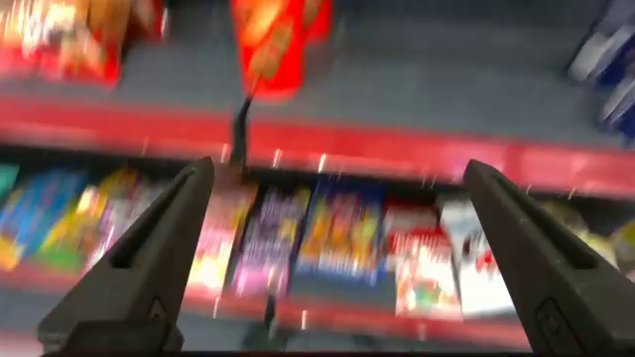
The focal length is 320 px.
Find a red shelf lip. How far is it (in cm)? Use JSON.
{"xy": [296, 143], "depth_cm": 31.5}
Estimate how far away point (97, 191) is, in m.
0.78
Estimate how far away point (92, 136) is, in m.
0.35
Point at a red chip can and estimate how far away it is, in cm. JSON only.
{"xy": [268, 19], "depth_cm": 28.7}
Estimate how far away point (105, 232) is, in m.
0.71
